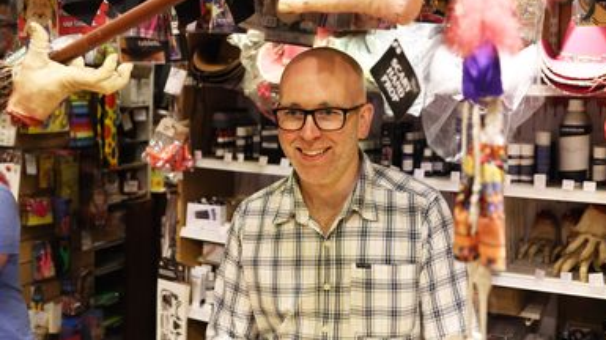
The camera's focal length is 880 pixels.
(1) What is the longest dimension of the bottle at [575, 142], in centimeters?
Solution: Approximately 19.9 centimeters.
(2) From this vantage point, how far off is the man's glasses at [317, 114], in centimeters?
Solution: Approximately 145.0 centimeters.
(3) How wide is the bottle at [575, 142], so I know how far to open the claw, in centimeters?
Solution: Approximately 7.3 centimeters.
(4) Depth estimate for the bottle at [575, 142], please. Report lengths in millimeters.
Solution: Approximately 2129 millimeters.
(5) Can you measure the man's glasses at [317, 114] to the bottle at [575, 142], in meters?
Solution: Approximately 0.917 meters.
